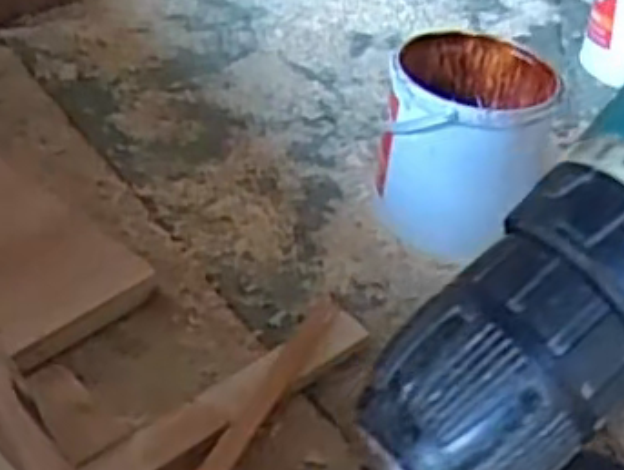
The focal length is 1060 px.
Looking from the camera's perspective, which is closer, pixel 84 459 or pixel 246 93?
pixel 84 459

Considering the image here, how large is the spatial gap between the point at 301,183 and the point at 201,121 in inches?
6.79

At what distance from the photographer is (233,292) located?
1.070m

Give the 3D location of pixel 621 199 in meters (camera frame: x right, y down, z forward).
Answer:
(0.056, -0.006, 0.190)

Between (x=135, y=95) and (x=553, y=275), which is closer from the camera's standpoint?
(x=553, y=275)

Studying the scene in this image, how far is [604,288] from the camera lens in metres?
0.188

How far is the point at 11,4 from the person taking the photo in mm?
1542

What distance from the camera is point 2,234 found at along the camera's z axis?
1.064 m

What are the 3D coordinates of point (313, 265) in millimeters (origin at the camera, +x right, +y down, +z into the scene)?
(2, 31, 1118)

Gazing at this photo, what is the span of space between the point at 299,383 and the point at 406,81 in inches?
12.79

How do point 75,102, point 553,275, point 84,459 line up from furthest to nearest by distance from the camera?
point 75,102 → point 84,459 → point 553,275

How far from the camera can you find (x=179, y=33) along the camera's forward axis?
1540mm

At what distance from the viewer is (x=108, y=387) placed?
37.29 inches

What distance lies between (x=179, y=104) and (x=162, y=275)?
13.68 inches

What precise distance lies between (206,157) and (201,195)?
3.53 inches

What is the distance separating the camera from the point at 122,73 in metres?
1.405

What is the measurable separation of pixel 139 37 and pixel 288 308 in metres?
0.604

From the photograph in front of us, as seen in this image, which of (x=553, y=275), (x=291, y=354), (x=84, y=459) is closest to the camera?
(x=553, y=275)

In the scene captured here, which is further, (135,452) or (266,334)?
(266,334)

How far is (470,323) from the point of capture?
0.187m

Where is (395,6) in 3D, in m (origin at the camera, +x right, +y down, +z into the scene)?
(0.132, -0.360, 1.646)

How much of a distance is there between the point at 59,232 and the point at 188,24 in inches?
21.96

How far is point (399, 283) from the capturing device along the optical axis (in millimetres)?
1108
